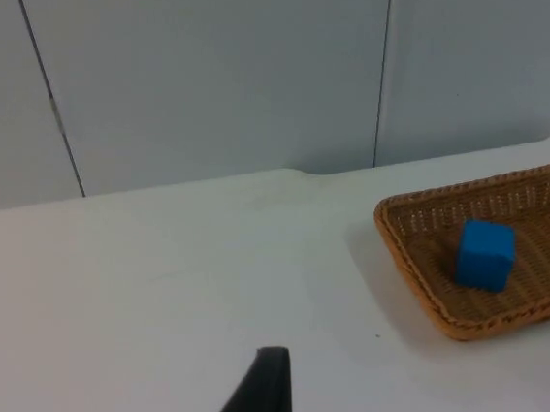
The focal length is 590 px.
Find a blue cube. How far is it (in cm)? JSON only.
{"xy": [486, 258], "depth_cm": 60.2}
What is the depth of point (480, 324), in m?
0.545
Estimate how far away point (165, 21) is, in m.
0.659
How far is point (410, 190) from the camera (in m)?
0.792
